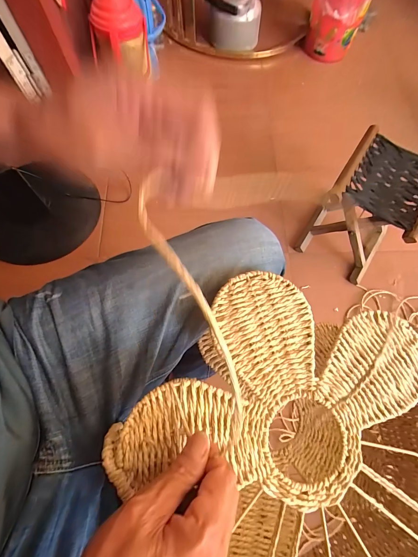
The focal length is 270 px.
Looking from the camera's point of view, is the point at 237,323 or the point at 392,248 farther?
the point at 392,248

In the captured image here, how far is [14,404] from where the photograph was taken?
0.264 m

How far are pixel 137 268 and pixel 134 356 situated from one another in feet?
0.355

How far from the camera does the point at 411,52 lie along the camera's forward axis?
1070 mm

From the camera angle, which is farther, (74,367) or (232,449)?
(74,367)

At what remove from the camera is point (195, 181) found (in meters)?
0.206

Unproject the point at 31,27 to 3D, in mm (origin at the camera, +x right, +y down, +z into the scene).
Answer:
(-398, -564, 638)

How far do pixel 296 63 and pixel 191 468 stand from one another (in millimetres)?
1449

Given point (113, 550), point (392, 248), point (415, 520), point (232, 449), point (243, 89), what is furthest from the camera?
point (243, 89)

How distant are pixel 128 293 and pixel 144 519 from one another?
0.215 meters

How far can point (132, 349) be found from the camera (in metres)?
0.334

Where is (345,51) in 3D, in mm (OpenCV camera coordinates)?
(583, -965, 1141)

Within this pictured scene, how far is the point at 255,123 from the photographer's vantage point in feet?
3.823

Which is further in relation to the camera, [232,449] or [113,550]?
[232,449]

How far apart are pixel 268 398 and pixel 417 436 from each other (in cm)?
20.6

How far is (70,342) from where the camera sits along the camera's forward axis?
328mm

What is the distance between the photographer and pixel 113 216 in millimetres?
930

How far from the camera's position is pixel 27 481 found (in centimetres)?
26.2

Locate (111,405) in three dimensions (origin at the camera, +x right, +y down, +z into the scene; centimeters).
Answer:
(-11.5, 15.0, 32.3)

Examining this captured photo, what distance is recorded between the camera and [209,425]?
26.3 cm

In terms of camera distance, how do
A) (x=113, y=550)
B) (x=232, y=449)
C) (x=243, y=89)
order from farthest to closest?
1. (x=243, y=89)
2. (x=232, y=449)
3. (x=113, y=550)

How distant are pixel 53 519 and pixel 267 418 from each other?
0.223 metres

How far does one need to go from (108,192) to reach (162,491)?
866 mm
